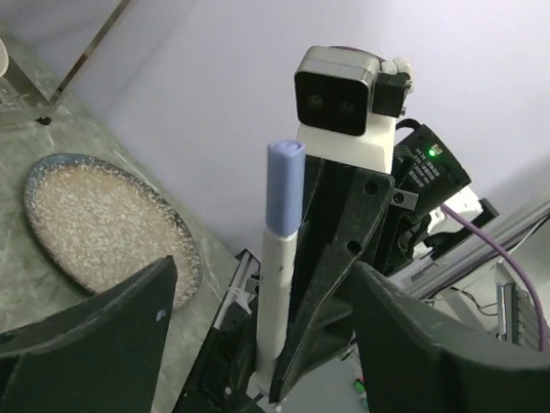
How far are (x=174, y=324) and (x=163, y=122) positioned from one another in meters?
0.414

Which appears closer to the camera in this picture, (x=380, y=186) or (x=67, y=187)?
(x=380, y=186)

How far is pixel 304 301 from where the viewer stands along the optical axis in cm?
18.3

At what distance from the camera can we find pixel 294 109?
749 mm

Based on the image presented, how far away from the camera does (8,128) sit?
1.777ft

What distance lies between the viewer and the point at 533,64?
682 millimetres

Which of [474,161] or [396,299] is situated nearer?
[396,299]

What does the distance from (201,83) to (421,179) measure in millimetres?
569

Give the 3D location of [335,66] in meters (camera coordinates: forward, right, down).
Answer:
(0.209, 0.031, -0.072)

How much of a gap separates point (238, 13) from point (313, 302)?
65.2cm

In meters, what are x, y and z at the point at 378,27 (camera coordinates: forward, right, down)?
(0.689, 0.177, -0.306)

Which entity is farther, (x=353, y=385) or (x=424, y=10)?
(x=353, y=385)

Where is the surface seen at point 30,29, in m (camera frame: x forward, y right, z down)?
(0.754, -0.455, -0.329)

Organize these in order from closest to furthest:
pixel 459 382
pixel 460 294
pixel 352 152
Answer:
pixel 459 382
pixel 352 152
pixel 460 294

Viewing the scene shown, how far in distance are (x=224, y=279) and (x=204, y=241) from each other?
0.084 metres

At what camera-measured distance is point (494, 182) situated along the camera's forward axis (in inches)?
29.65

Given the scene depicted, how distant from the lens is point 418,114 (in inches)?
28.68

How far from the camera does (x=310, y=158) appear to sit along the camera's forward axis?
22.0 cm

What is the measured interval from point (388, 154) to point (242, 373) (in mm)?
144

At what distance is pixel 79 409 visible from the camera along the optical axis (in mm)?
78

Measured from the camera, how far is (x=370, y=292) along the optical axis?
0.116m

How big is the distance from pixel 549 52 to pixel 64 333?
32.72 inches

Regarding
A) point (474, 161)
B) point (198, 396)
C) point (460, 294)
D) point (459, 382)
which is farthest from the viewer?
point (460, 294)
